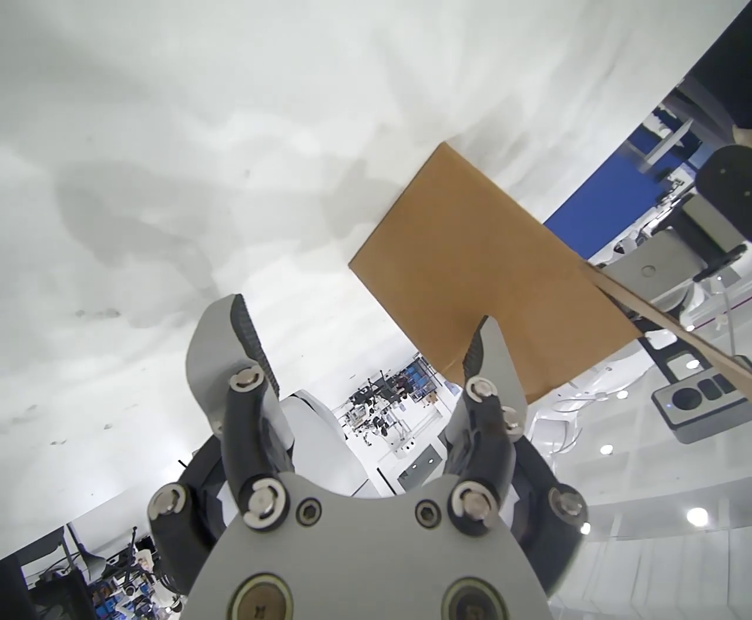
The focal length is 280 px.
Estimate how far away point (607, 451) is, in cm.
550.6
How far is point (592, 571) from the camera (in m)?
4.394
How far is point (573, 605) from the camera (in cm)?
423.1
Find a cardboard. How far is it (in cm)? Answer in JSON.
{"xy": [455, 252], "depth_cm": 13.3}
